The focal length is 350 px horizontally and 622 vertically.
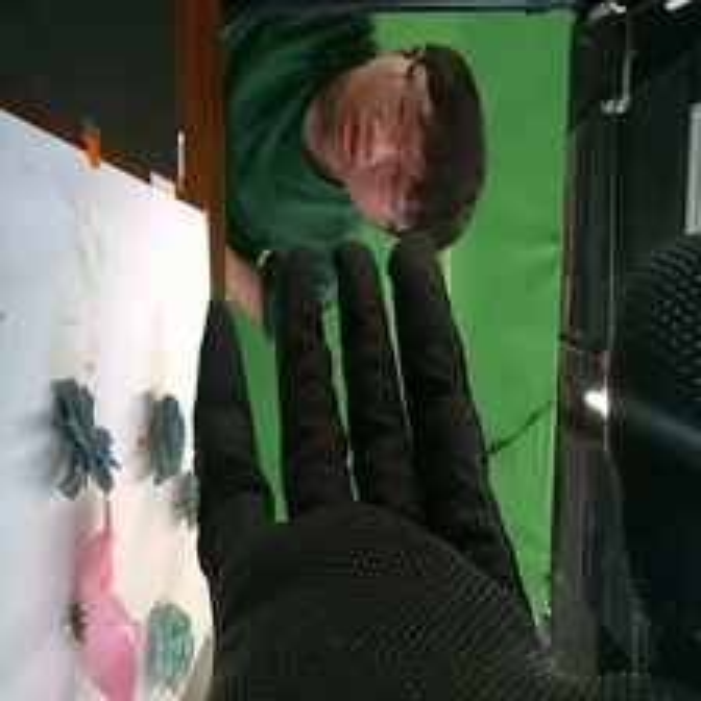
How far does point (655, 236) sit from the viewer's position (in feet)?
8.65

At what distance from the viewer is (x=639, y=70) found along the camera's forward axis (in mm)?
2595

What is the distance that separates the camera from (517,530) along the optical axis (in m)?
1.56

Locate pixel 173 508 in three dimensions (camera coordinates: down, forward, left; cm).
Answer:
(9.3, 36.2, 18.5)

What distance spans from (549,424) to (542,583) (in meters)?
0.40

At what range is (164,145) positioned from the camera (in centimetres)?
34.8

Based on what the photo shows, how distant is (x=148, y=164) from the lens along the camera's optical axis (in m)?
0.32

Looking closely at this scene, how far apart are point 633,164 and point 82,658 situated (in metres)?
3.54

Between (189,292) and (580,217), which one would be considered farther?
(580,217)

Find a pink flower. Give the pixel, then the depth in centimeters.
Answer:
(107,630), 23.6 centimeters

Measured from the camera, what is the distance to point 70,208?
0.23 meters

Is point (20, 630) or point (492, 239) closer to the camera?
point (20, 630)

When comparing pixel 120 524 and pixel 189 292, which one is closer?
pixel 120 524

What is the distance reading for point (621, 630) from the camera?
2.63 m

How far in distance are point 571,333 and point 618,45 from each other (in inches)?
51.15

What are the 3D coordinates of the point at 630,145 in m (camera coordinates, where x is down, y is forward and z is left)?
(-0.889, 2.729, -2.156)

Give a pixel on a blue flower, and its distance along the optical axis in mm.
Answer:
[82,436], 229 mm

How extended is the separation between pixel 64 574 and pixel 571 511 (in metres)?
3.54

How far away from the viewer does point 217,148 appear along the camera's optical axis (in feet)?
1.60
